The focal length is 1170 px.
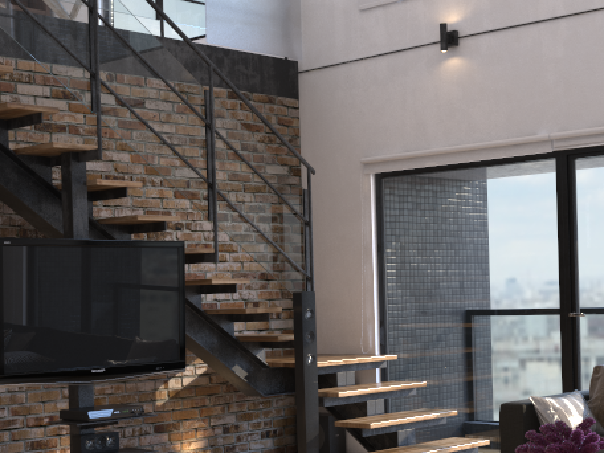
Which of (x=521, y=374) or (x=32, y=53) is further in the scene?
(x=521, y=374)

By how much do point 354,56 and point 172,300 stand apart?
268 cm

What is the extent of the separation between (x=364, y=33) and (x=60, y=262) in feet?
10.6

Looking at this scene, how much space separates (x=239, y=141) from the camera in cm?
723

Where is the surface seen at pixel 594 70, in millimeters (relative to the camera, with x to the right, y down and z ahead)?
(1790, -954, 7156)

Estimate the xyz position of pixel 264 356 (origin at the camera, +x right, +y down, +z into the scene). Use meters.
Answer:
(-0.25, 0.87, 7.84)

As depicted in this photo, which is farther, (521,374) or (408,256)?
(408,256)

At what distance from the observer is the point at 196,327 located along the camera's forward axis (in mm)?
7548

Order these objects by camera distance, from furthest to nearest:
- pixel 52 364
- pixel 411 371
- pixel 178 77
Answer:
pixel 411 371 → pixel 178 77 → pixel 52 364

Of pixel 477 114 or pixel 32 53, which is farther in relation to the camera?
pixel 477 114

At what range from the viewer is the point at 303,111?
8.94 meters

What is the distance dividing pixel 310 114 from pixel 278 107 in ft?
0.82

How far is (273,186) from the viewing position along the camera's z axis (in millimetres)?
7408

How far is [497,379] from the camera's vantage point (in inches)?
303

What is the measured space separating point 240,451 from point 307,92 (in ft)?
8.90

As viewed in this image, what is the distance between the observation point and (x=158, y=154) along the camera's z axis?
6795mm

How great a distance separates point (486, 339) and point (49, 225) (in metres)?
2.93

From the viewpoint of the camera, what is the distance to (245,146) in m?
7.26

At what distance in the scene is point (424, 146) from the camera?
8.10 meters

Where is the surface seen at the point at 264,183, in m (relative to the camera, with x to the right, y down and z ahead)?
(-0.23, -0.26, 7.35)

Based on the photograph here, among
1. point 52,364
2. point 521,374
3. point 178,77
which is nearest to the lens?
point 52,364

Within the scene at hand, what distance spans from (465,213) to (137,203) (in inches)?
86.1

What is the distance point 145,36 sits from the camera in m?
6.79
